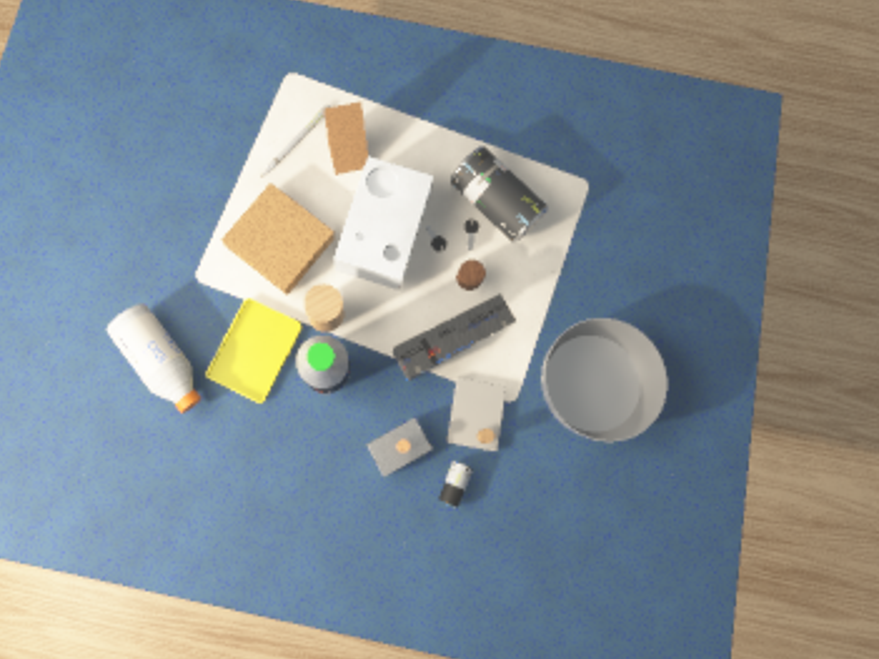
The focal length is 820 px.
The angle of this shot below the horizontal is 80°.
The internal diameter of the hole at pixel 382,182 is 42mm.
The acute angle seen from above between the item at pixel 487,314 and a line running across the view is 30°.
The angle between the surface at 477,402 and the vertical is 90°.
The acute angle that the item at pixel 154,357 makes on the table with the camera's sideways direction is 50°.
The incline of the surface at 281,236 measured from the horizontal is 0°.
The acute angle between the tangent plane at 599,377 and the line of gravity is 90°.
